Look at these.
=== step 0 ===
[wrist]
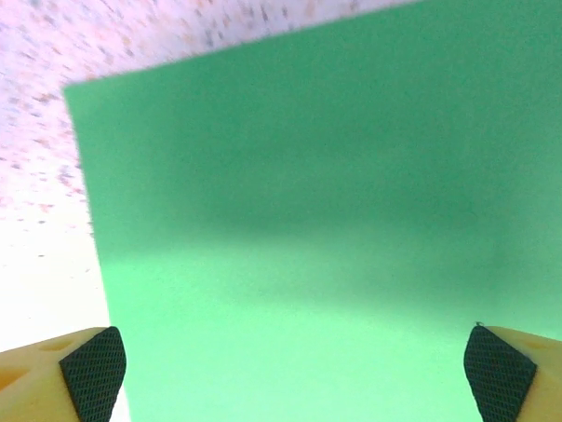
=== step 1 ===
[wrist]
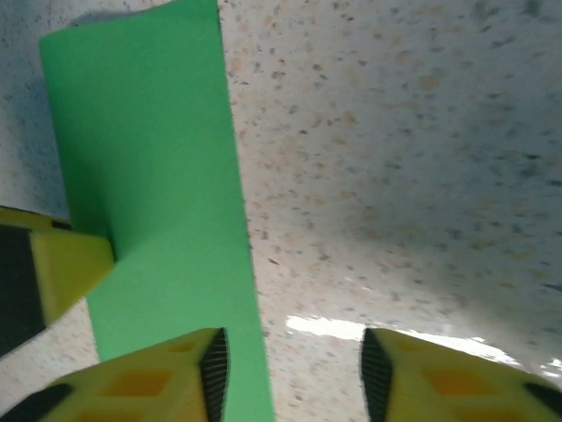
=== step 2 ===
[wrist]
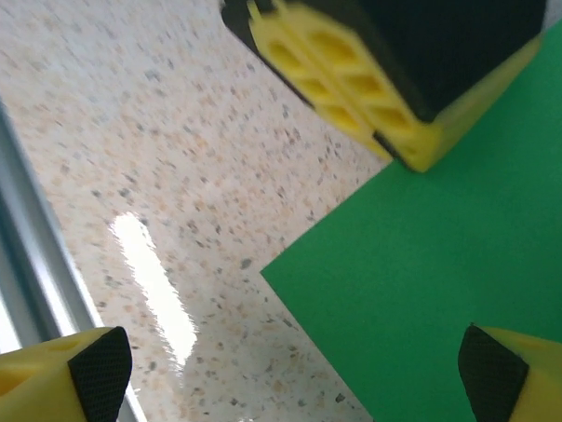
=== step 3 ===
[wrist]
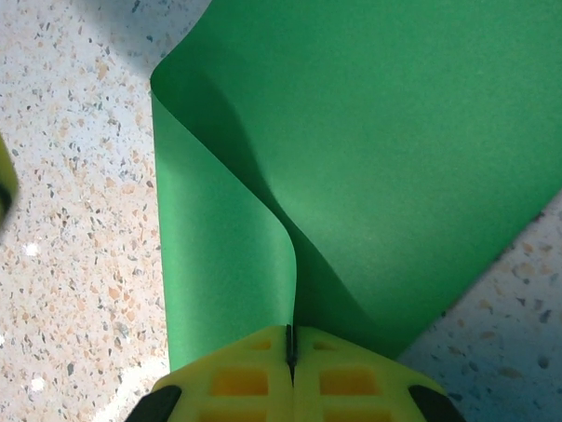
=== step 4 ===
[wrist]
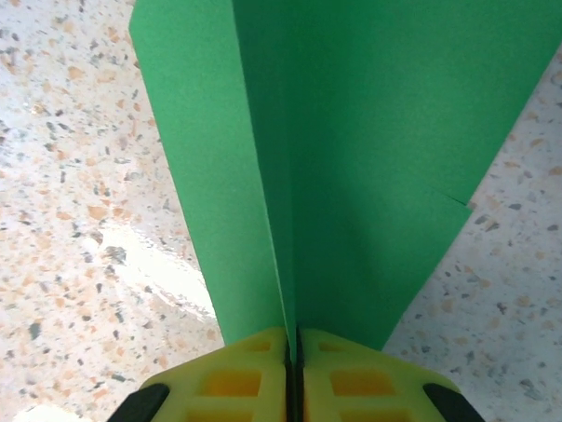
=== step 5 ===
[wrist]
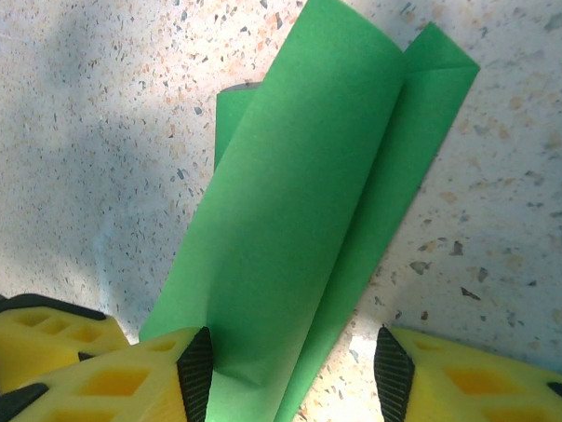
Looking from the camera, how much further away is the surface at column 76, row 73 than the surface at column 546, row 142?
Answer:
133 mm.
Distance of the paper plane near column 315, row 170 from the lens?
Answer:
82 mm.
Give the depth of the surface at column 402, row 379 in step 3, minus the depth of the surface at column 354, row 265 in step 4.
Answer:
-27 mm.
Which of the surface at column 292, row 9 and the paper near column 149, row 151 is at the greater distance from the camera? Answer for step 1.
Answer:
The paper near column 149, row 151.
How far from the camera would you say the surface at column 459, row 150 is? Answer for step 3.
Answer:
74 mm.
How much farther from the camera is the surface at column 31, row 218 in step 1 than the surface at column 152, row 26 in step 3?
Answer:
65 mm.
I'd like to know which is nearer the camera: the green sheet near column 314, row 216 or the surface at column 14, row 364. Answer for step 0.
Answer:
The surface at column 14, row 364.
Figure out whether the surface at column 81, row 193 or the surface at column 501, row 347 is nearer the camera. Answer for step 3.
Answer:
The surface at column 501, row 347.
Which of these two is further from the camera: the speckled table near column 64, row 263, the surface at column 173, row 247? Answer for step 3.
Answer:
The speckled table near column 64, row 263.
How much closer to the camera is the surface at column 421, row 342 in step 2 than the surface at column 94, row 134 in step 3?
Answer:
28 mm.
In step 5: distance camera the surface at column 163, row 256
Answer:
160 mm.
